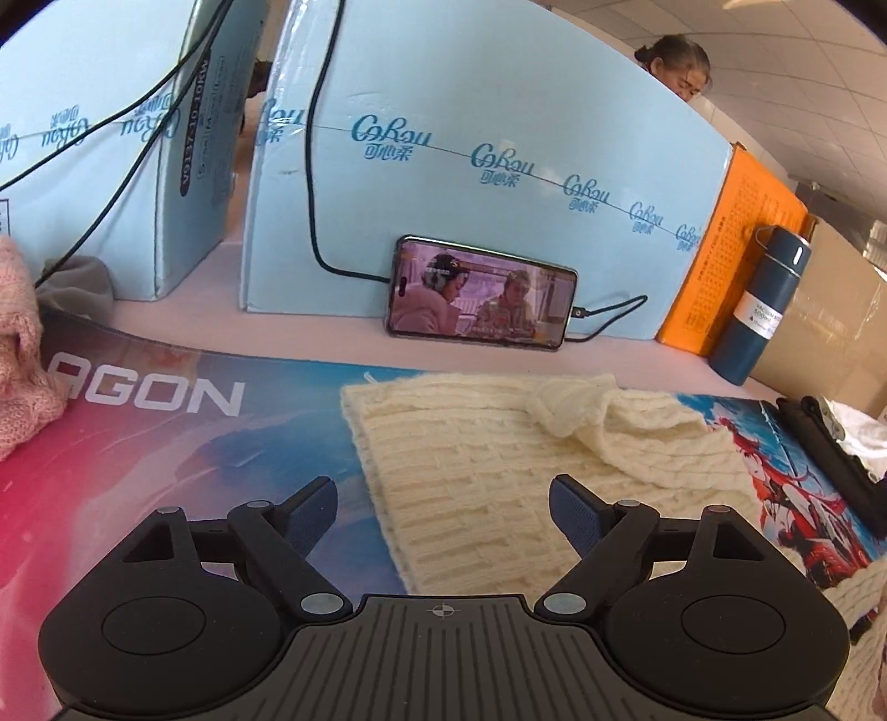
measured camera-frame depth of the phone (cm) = 32.0
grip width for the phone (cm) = 7.4
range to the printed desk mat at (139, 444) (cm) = 15.5
